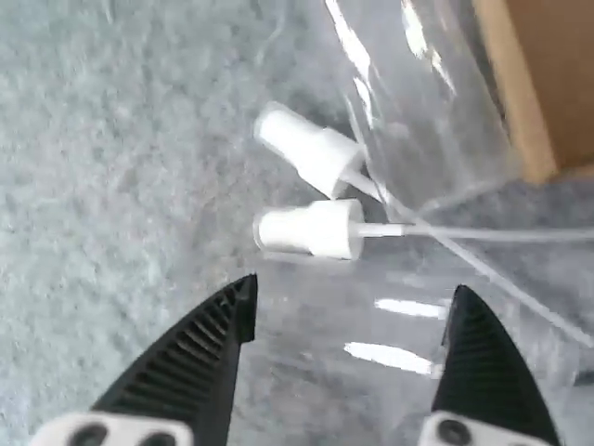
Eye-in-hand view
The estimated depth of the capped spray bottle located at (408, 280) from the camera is 16.2 centimeters.
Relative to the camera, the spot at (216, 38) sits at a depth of 18.3 centimeters.
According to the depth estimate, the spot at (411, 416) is 16.7 centimeters from the camera.
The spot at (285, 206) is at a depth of 17.8 centimeters.
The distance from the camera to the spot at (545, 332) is 14.5 centimeters.
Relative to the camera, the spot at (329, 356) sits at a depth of 18.1 centimeters.
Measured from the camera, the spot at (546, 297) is 14.3 centimeters away.
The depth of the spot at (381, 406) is 17.3 centimeters.
